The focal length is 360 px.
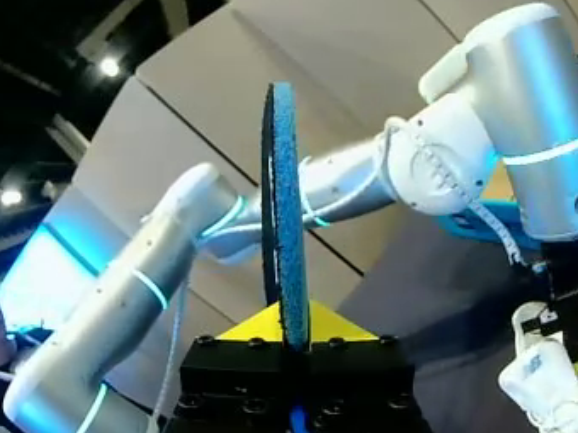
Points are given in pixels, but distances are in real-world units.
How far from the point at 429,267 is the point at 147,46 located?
220.81 inches

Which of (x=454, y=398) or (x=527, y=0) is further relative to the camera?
(x=527, y=0)

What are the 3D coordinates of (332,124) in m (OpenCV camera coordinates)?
(0.238, -0.500, 1.906)

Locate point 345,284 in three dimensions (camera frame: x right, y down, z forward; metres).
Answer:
(0.299, 0.365, 1.866)

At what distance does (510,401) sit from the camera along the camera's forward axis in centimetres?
41.3

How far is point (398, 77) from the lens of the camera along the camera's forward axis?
6.197 feet

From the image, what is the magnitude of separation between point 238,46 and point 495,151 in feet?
5.821

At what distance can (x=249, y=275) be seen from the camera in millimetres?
1920

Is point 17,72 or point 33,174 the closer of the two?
point 17,72

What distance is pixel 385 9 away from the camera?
1739 millimetres

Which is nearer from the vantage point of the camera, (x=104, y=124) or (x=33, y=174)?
(x=104, y=124)

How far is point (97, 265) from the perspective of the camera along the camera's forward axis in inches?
72.24

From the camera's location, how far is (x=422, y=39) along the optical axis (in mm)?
1797

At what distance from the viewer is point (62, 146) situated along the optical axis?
5.227 m

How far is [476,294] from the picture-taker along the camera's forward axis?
63.0cm

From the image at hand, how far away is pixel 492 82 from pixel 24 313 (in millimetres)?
2265

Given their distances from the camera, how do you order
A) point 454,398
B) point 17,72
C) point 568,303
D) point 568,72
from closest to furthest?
point 568,72 → point 568,303 → point 454,398 → point 17,72

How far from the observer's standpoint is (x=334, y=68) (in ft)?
6.199

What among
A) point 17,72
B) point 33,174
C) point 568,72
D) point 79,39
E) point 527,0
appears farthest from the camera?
point 33,174

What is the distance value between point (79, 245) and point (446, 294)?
6.170 ft

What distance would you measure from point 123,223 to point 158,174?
42.7cm

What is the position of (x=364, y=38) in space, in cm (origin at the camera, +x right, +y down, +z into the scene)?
(42.8, -100.0, 181.1)

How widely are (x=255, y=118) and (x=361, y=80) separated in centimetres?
67.1
